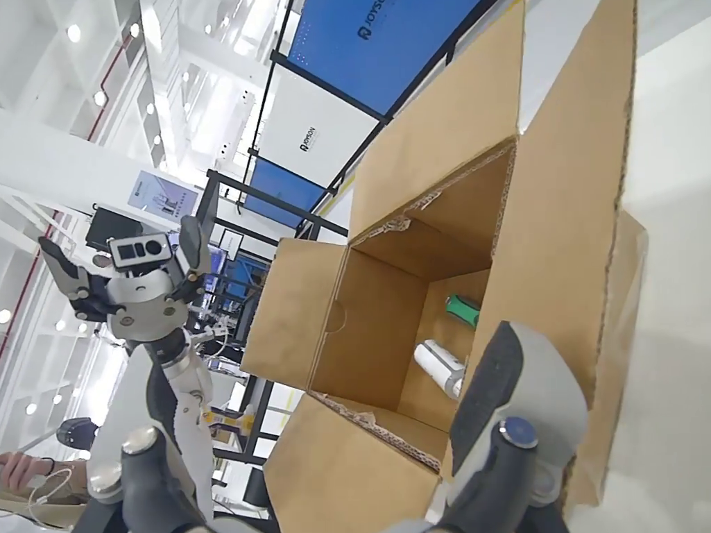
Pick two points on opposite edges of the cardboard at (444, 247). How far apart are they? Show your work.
Actual size ≈ 45.3 cm
Edges: (278, 252), (644, 242)
Apparent size = √((644 - 278)² + (252 - 242)²) = 366 px
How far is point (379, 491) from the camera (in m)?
0.246
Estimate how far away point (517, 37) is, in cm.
23.1
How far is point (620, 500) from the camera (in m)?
0.243
